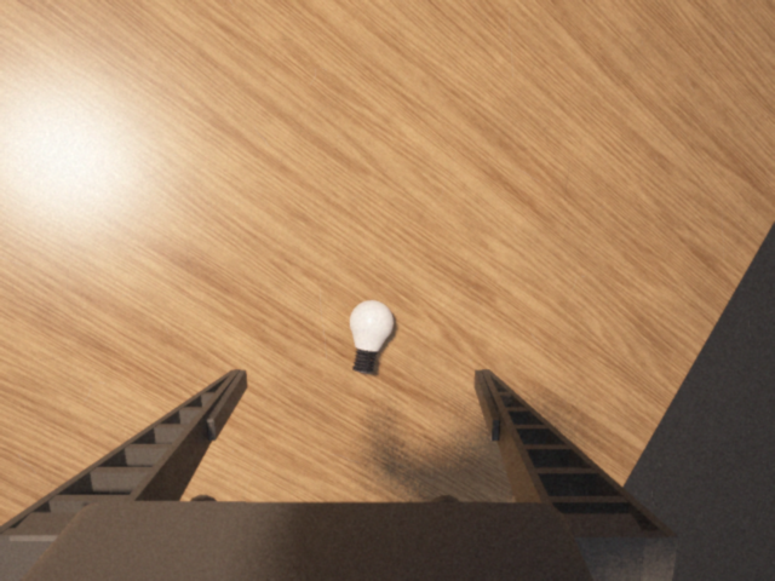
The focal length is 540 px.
What is the Euclidean distance from the gripper fingertips to pixel <693, 310>? I need it in cm. -> 44.2 centimetres
Is the fingertip distance to the bulb shorter than 52 centimetres? (yes/no) -> yes
How far do the fingertips need to slide left or right to match up with pixel <328, 36>? I need it in cm. -> 3.8 centimetres to the left
how far r the fingers from pixel <379, 364>
I need it in cm. -> 25.9 centimetres
Tell me the distance from the camera to pixel <328, 36>. I need it in cm. -> 39.0 centimetres
